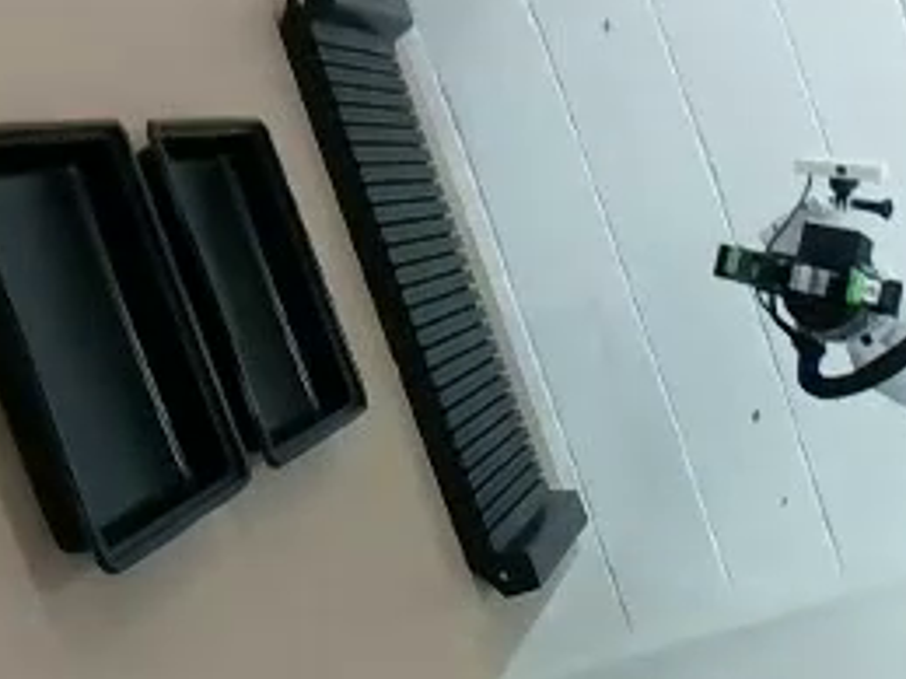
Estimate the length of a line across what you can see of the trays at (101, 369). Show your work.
Actual size ≈ 18.8 cm
Opposite edges: (11, 126), (165, 539)
Apparent size = √((165 - 11)² + (539 - 126)²) = 441 px
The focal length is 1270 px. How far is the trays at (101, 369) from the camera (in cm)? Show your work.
Depth = focal length · actual size / apparent size = 1270 · 18.8 / 441 = 54.1 cm
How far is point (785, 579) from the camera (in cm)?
211.0
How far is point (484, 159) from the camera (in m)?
2.091
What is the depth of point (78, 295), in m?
0.553
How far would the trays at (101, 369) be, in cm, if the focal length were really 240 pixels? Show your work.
Depth = focal length · actual size / apparent size = 240 · 18.8 / 441 = 10.2 cm
